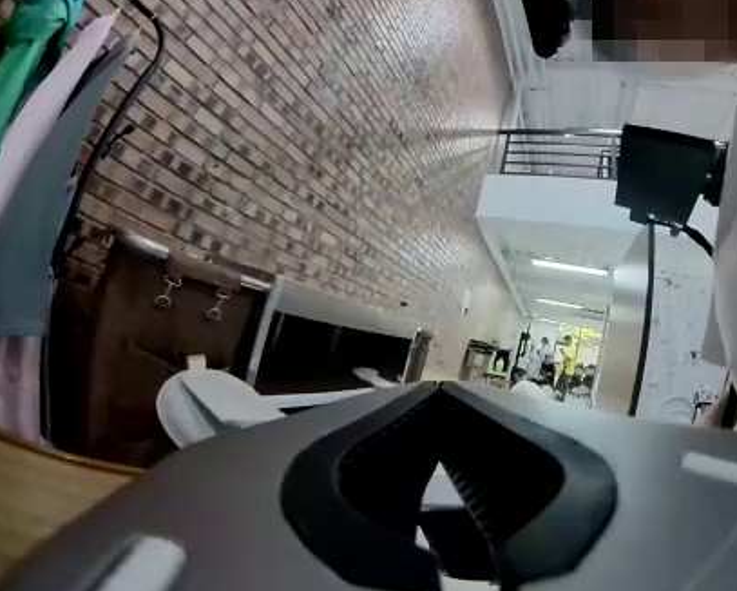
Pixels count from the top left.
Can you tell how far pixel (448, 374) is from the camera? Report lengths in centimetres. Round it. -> It's about 323 centimetres away.
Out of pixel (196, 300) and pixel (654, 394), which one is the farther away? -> Pixel (654, 394) is further.
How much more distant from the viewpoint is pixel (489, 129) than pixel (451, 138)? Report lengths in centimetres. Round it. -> Something like 65 centimetres.
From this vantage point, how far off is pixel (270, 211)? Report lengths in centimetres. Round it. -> The depth is 108 centimetres.
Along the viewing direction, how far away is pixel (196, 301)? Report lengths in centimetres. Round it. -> About 51 centimetres.
